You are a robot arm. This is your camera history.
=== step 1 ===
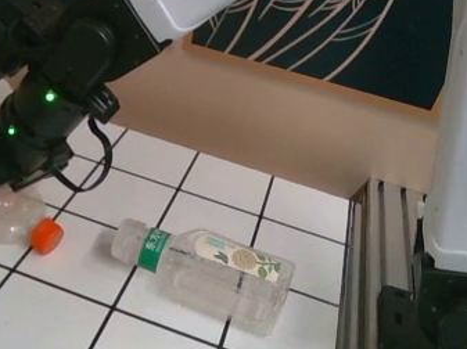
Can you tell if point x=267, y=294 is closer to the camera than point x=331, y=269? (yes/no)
yes
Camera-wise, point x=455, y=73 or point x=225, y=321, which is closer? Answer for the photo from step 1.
point x=455, y=73
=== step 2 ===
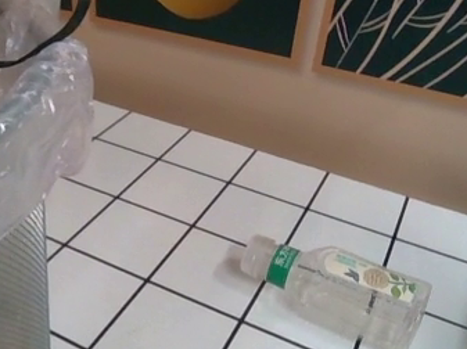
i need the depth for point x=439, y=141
around 73.2 cm
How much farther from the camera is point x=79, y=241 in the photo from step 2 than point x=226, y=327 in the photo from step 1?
7.5 cm
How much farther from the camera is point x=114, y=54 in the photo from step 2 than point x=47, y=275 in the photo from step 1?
36.7 cm
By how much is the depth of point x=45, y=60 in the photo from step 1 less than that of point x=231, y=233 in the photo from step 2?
23.3 cm
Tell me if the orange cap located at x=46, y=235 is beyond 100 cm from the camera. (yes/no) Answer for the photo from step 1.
no
